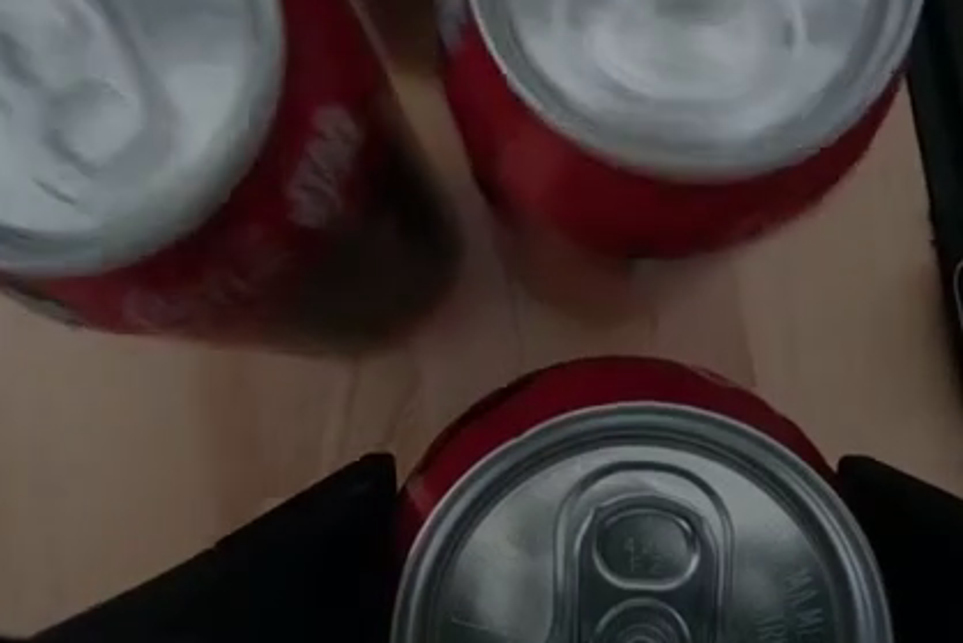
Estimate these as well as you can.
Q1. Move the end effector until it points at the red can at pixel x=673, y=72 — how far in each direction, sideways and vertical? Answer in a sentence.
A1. To point right at the red can at pixel x=673, y=72, I need to shift 0.5 centimeters right and 5.8 centimeters up.

